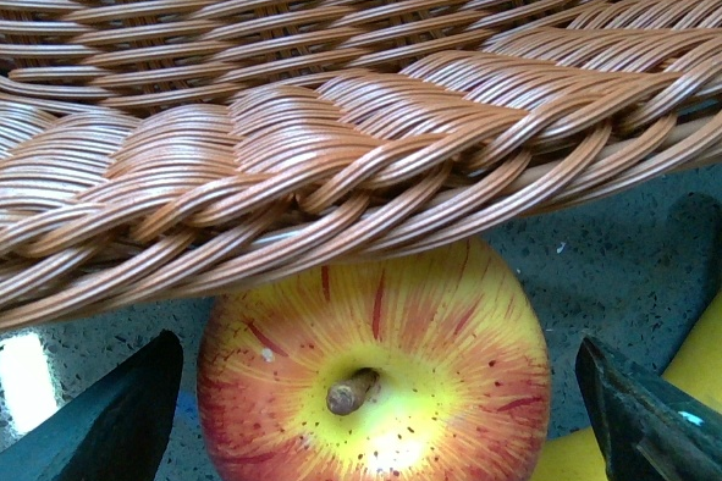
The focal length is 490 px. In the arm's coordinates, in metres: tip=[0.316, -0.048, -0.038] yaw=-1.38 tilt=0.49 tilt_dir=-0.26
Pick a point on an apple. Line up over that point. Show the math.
Apple: pixel (375, 393)
Going straight down, the gripper lands at: (373, 349)
Gap right in the image ~ -0.001 m
Gap up in the image ~ -0.007 m
Image right, in the arm's axes = (cos(yaw), sin(yaw)) = (cos(-1.38), sin(-1.38)) = (0.190, -0.982)
Image up, in the arm's axes = (-sin(yaw), cos(yaw)) = (0.982, 0.190)
Move = gap right * image right + gap up * image up = -0.001 * (0.190, -0.982) + (-0.007) * (0.982, 0.190) = (-0.007, 0.000) m
Target = tip + move = (0.316, -0.048) + (-0.007, 0.000) = (0.309, -0.048) m
Length of the move = sqrt((-0.007)**2 + 0.000**2) = 0.007 m
Lined up before moving (within 0.02 m)? 0.007 < 0.02, so yes
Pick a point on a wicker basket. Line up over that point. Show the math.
Wicker basket: pixel (182, 121)
Going straight down, the gripper lands at: (373, 349)
Gap right in the image ~ -0.039 m
Gap up in the image ~ 0.048 m
Image right, in the arm's axes = (cos(yaw), sin(yaw)) = (cos(-1.38), sin(-1.38)) = (0.190, -0.982)
Image up, in the arm's axes = (-sin(yaw), cos(yaw)) = (0.982, 0.190)
Move = gap right * image right + gap up * image up = -0.039 * (0.190, -0.982) + 0.048 * (0.982, 0.190) = (0.040, 0.047) m
Target = tip + move = (0.316, -0.048) + (0.040, 0.047) = (0.356, -0.001) m
Length of the move = sqrt(0.040**2 + 0.047**2) = 0.062 m
Lined up before moving (within 0.02 m)? 0.062 >= 0.02, so no
